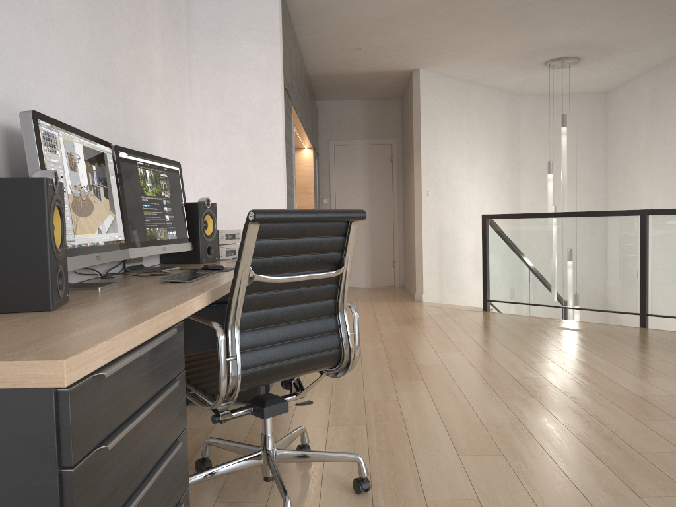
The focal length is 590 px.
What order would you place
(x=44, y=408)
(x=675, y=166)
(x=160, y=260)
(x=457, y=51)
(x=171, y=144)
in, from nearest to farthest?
(x=44, y=408), (x=160, y=260), (x=171, y=144), (x=457, y=51), (x=675, y=166)

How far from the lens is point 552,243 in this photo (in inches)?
218

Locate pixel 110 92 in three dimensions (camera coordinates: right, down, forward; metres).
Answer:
(-0.99, -0.70, 2.55)

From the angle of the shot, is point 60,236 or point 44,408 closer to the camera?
point 44,408

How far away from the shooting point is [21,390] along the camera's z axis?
89cm

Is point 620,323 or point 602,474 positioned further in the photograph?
point 620,323

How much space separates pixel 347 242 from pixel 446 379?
1.83 m

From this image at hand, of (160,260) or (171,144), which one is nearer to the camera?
(160,260)

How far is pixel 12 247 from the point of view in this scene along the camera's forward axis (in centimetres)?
141

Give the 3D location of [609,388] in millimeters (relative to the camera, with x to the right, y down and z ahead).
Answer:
(1501, 746, 3235)

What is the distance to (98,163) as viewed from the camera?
6.95 ft

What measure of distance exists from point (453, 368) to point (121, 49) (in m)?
2.63

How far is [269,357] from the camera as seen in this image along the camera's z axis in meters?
1.84

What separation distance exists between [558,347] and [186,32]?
3385 mm

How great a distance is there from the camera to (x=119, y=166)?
7.78ft

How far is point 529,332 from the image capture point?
488 centimetres

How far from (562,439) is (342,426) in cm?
97

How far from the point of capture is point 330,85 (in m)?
7.45

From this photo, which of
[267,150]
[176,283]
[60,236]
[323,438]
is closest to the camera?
[60,236]

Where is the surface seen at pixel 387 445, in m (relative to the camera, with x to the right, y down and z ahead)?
(0.21, 0.82, 2.48)

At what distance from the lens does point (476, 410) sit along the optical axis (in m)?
2.91

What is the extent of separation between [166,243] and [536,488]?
186cm

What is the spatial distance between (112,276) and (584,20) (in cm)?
475
